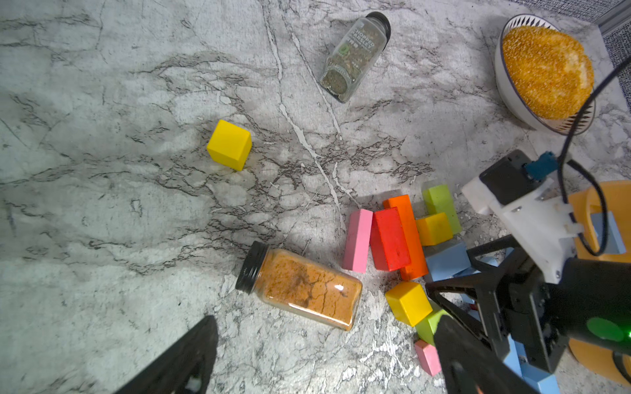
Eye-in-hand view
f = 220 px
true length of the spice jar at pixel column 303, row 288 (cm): 10.2
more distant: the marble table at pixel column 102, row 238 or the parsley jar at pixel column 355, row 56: parsley jar
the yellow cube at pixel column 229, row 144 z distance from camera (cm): 20.0
